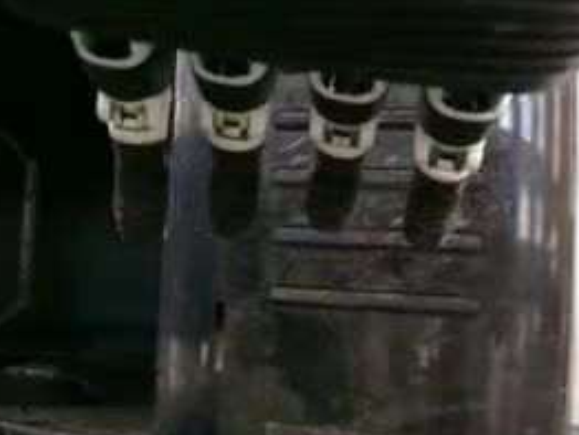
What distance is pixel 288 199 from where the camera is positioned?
0.246 meters

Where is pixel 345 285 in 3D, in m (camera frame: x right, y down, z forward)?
(0.017, 0.020, 0.236)

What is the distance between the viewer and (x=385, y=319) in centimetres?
23.1

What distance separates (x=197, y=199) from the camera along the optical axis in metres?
0.273

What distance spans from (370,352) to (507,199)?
2.32 inches

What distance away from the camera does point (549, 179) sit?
22.4 cm

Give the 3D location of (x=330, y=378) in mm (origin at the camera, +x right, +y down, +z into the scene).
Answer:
(12, 47, 234)

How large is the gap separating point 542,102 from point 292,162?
0.251 feet

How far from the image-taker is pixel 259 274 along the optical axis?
0.807 feet

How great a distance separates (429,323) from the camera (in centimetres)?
22.7

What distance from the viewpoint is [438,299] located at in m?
0.227

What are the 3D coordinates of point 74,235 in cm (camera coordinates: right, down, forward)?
(-18.5, 1.5, 68.0)

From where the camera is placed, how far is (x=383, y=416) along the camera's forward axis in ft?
0.748

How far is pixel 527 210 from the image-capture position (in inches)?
8.79
